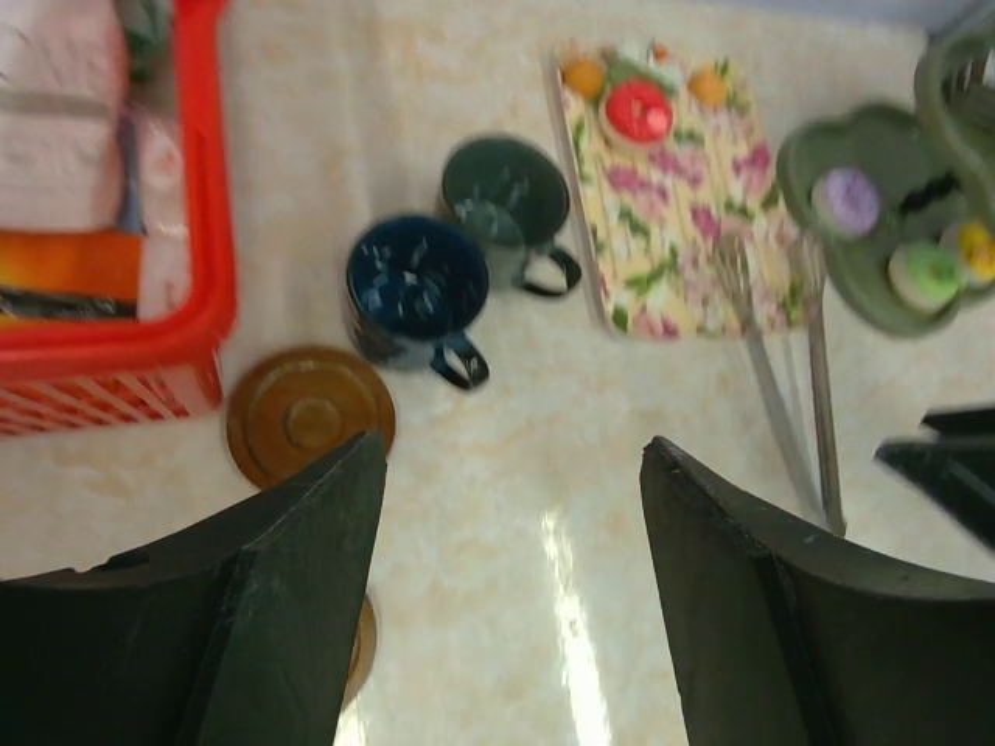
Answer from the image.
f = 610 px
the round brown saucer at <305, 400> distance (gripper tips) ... 30 cm.
